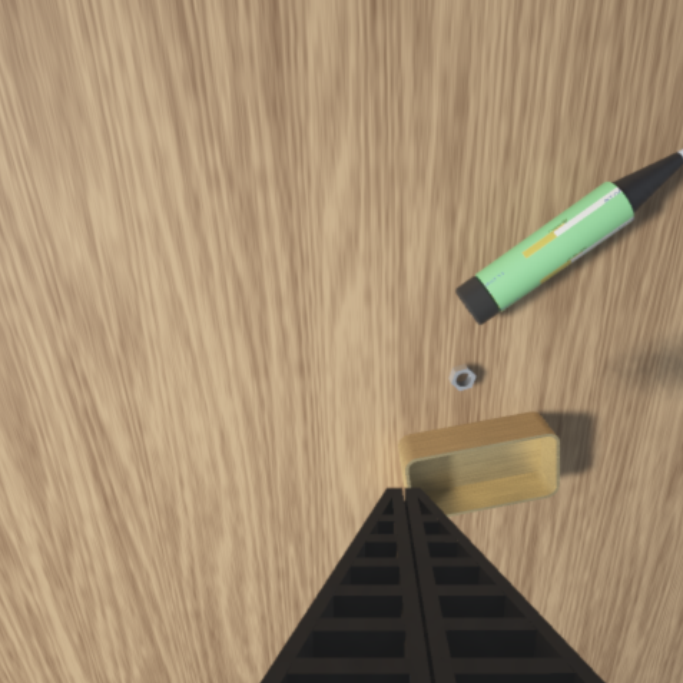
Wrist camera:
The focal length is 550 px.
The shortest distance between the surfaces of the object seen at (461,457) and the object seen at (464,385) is 0.021 m.
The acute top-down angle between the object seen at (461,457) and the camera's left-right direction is 10°.
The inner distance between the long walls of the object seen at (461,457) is 0.032 m.
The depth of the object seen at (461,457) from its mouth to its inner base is 0.018 m.
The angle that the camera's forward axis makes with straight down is 22°.
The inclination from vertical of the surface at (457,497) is 0°.
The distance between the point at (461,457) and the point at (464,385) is 0.040 m.
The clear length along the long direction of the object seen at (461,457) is 0.066 m.
